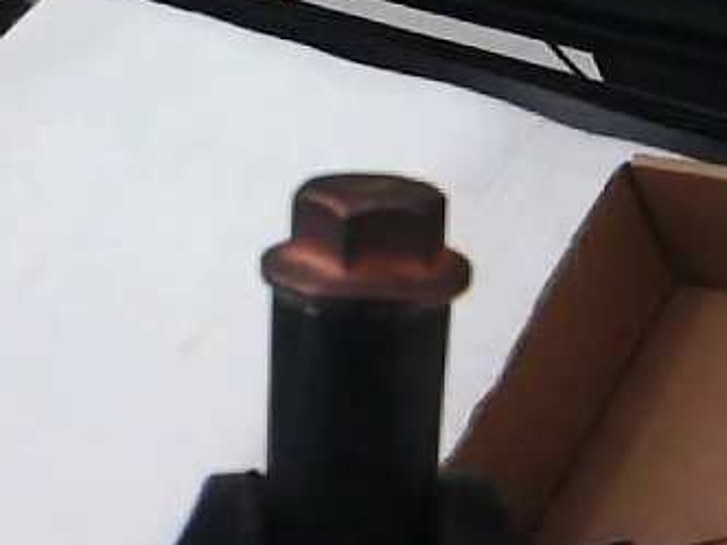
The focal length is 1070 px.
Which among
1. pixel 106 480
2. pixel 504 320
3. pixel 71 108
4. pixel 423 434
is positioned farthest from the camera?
pixel 71 108

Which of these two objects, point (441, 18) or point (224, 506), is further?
point (441, 18)

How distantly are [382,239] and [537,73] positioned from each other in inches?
12.44

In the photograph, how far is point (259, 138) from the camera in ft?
1.47

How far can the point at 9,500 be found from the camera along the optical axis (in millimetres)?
387

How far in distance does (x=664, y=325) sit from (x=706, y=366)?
1.6 cm

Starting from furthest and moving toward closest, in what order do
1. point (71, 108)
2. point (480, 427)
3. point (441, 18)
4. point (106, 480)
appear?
1. point (71, 108)
2. point (441, 18)
3. point (106, 480)
4. point (480, 427)

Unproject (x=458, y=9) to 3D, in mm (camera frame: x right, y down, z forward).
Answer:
(42, -116, 471)

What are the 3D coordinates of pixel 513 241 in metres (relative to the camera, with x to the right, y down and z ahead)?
(0.048, -0.010, 0.347)

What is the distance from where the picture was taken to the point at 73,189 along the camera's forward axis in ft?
1.62

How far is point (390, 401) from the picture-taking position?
10.0 cm

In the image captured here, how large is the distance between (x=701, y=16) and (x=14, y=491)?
29.5 centimetres

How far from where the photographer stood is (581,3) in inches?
16.47

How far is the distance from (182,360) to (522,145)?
14.3 centimetres

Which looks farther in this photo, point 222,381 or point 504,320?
point 222,381

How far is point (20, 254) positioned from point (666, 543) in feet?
1.06

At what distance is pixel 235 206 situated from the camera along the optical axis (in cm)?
42.8

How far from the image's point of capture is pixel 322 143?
0.43 m

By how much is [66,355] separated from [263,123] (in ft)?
0.41

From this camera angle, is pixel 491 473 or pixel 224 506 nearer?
pixel 224 506

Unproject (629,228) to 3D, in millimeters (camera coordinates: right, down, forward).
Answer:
(69, -11, 279)

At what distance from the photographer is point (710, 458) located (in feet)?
0.88

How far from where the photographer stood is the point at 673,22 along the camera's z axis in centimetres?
38.3
